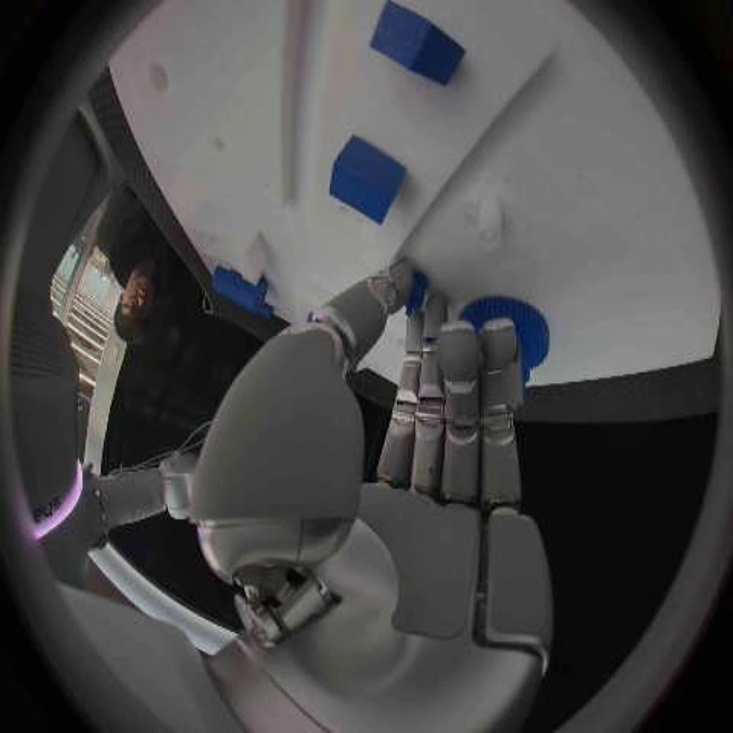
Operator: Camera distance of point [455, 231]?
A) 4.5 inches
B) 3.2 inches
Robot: B) 3.2 inches
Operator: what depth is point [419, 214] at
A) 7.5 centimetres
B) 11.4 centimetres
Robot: A) 7.5 centimetres
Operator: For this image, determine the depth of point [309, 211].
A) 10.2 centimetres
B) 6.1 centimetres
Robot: A) 10.2 centimetres
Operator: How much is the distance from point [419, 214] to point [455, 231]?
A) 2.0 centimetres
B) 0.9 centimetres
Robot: A) 2.0 centimetres
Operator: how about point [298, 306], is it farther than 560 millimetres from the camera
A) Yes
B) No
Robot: B) No
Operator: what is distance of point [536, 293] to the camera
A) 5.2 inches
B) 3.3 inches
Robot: B) 3.3 inches
